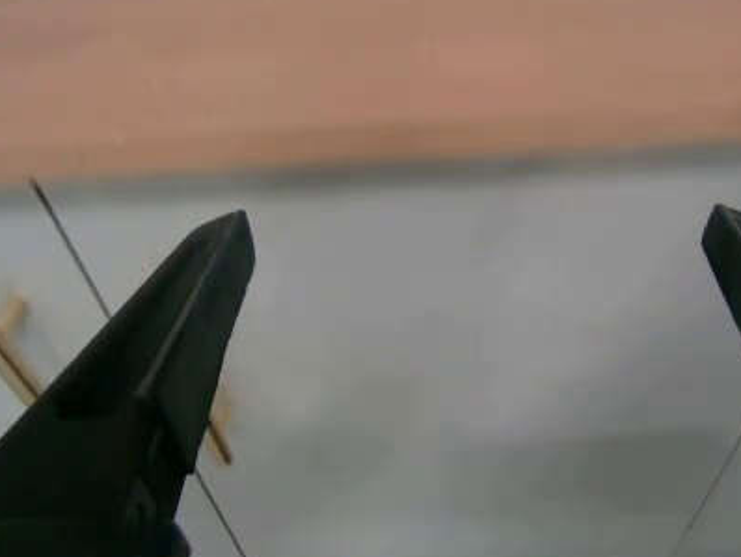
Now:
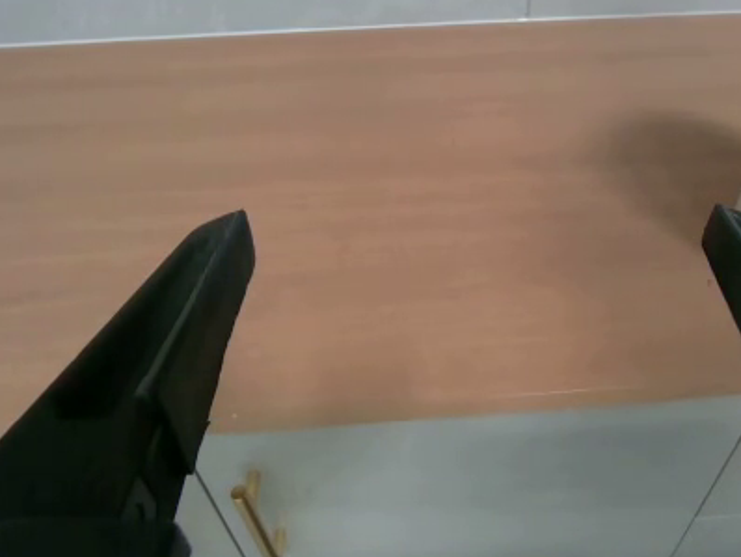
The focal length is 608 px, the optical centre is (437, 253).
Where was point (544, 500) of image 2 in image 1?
[582, 355]
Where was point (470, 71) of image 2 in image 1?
out of view
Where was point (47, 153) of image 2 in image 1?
out of view
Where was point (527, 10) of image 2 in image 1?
out of view
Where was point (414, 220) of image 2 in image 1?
out of view
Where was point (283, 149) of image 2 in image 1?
out of view
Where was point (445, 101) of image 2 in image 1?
out of view
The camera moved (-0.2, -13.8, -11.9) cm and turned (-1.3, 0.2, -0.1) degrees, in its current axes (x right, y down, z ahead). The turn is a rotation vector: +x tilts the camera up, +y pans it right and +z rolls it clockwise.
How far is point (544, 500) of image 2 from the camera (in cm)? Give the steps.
Same point in image 1: (582, 355)
Lens distortion: small
Without the rotation = (582, 355) rotated by (1.3, -0.2, 0.1) degrees = (579, 341)
Parallax in y = 341 - 500 = -159 px
Pixels from centre = 341 - 253 = 88 px
Depth = (focal length × move down - pixels from centre × move ahead) / parallax = (608 × (-13.8) - 88 × (-11.9)) / (-159) = (-8390.4 - (-1047.2)) / (-159) = -7343.2 / (-159) = 46.2 cm
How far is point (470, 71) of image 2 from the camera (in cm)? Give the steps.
Same point in image 1: out of view, so can't triangulate
Depth ≈ 58.6 cm
